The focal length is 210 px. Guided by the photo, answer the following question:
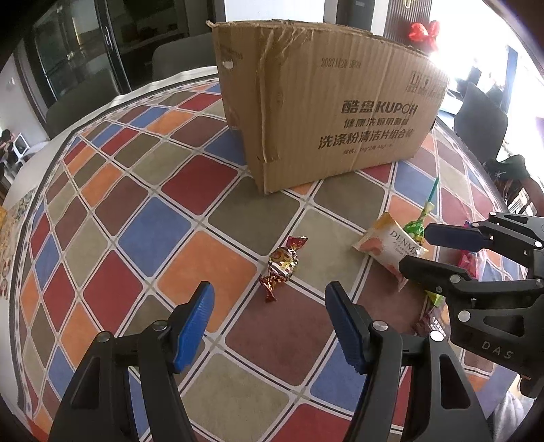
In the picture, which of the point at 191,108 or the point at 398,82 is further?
the point at 191,108

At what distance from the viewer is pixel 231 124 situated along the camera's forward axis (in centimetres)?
24.8

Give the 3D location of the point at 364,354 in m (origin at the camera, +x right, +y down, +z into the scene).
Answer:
(0.036, 0.046, 0.062)

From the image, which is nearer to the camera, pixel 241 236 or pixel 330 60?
pixel 330 60

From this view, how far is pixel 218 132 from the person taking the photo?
0.850 feet

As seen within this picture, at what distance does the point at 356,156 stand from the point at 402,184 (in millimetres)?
79

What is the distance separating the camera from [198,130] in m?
0.265

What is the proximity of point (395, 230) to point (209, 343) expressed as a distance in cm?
17.4

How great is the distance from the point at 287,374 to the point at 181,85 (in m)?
0.563

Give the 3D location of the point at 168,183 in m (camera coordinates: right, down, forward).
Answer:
(-0.116, -0.054, 0.215)

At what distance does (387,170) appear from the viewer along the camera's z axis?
224mm

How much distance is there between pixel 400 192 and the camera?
0.207m

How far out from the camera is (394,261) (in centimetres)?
14.8

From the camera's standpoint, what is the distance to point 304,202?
0.199 m

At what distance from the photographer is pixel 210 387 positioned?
0.121m

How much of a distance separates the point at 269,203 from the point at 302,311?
10.3 centimetres

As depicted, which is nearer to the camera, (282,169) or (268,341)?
(268,341)

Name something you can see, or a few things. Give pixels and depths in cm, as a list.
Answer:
- gold-and-red wrapped candy (282, 265): 15.1 cm
- green lollipop (416, 227): 15.9 cm
- open cardboard box (323, 101): 12.2 cm
- checkered tablecloth (142, 190): 21.2 cm
